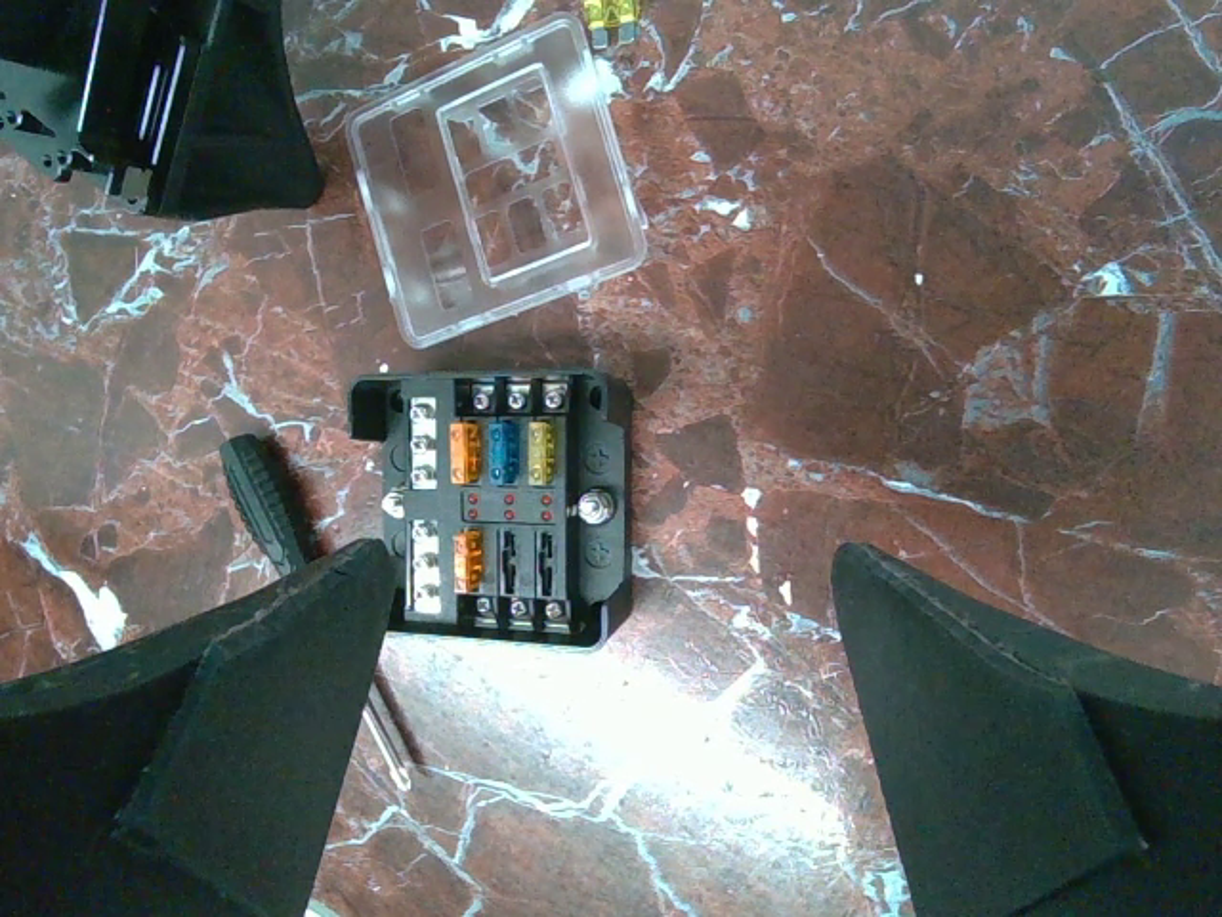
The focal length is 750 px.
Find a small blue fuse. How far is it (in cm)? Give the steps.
Position in the image: (503, 430)
Opposite edges: (504, 421), (504, 484)
Apparent size = 484 - 421 = 63 px
Actual size ≈ 1.9 cm
Depth = focal length · actual size / apparent size = 750 · 1.9 / 63 = 22.6 cm
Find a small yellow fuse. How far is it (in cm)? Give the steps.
Position in the image: (464, 434)
Opposite edges: (464, 423), (464, 484)
Apparent size = 484 - 423 = 61 px
Actual size ≈ 1.9 cm
Depth = focal length · actual size / apparent size = 750 · 1.9 / 61 = 23.4 cm
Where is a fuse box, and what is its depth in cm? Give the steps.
Position in the image: (510, 545)
Opposite edges: (489, 373), (489, 637)
Apparent size = 637 - 373 = 264 px
Actual size ≈ 8.5 cm
Depth = focal length · actual size / apparent size = 750 · 8.5 / 264 = 24.1 cm
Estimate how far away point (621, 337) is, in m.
0.251
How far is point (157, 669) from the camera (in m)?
0.079
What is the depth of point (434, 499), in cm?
24.2
